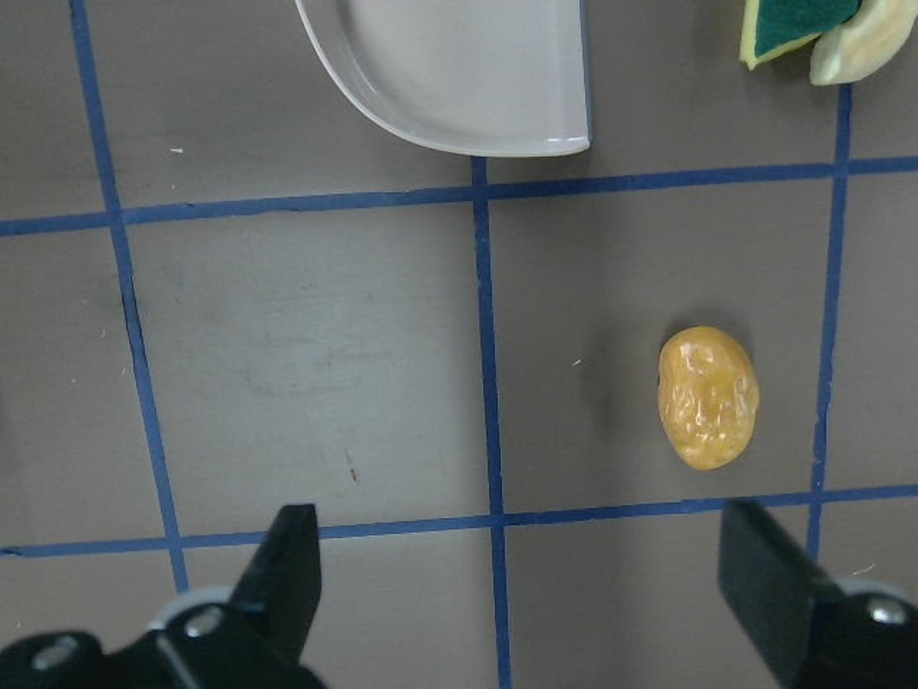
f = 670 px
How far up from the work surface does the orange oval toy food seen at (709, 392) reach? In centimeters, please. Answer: 5.2 cm
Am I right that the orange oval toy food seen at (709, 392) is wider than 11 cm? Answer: no
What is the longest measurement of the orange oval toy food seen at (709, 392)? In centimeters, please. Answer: 9.2 cm
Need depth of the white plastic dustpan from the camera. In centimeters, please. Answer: 41.8 cm
